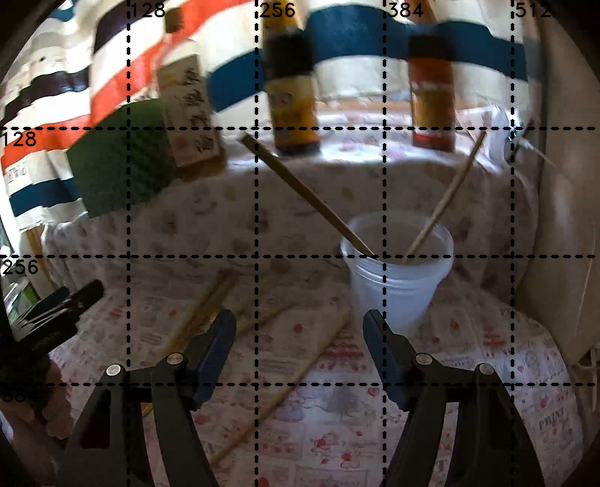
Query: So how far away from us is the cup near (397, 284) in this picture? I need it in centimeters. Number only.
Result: 15.2
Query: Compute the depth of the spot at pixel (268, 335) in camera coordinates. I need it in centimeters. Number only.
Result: 23.6
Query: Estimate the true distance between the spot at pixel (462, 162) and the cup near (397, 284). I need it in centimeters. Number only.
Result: 18.2
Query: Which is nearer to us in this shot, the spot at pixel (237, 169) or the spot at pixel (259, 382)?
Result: spot at pixel (259, 382)
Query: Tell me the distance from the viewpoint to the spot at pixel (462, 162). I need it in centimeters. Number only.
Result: 20.4
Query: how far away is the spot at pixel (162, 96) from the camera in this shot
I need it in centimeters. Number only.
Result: 19.0
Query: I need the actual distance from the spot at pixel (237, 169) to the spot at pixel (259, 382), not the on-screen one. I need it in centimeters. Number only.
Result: 23.7
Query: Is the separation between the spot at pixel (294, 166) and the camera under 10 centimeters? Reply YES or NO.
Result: NO.
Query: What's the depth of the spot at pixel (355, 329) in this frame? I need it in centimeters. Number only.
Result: 22.8
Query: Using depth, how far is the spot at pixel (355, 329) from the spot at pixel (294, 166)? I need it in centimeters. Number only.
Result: 18.5
